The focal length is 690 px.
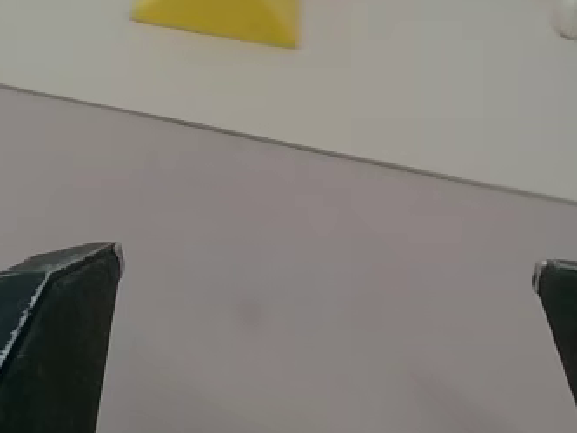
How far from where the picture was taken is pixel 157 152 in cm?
22.4

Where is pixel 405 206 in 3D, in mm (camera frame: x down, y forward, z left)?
(-3, 225, -38)

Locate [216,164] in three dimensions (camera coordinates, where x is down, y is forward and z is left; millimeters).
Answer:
(-17, 225, 23)

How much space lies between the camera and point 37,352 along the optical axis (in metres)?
0.067

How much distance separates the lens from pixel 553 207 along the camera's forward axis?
239mm

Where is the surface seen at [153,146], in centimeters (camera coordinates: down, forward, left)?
(-2.2, 22.5, 4.4)

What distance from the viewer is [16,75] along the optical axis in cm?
23.9

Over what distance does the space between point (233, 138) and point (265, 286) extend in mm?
68

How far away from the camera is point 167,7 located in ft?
0.884

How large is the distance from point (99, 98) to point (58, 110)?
0.015 m

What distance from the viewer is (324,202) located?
0.720 ft

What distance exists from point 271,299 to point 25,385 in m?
0.120

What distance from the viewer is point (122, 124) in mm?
231

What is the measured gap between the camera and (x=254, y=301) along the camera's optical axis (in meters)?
0.179

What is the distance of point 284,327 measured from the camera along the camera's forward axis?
6.77 inches
